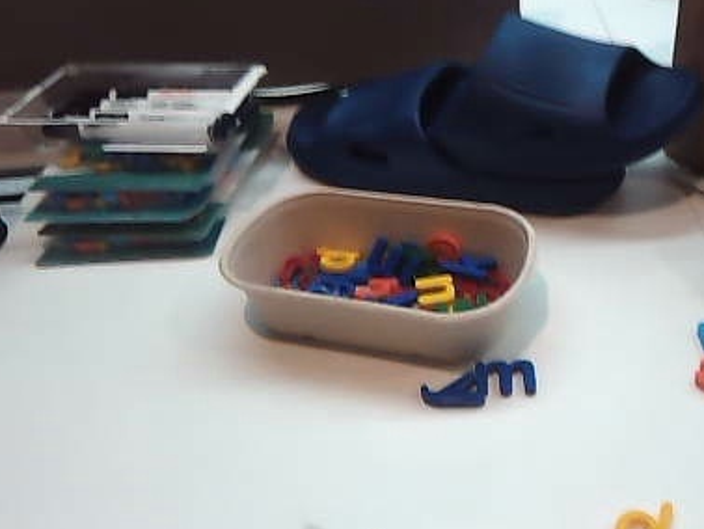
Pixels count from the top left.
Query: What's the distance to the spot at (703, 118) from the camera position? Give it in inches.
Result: 23.0 in
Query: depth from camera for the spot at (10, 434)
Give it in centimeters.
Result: 49.9 cm
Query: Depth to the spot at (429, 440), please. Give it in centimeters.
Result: 44.4 cm
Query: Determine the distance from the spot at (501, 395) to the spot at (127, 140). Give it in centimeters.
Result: 34.6 cm
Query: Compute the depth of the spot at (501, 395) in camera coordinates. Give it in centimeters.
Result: 46.2 cm
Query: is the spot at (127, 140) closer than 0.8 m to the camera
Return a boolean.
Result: true
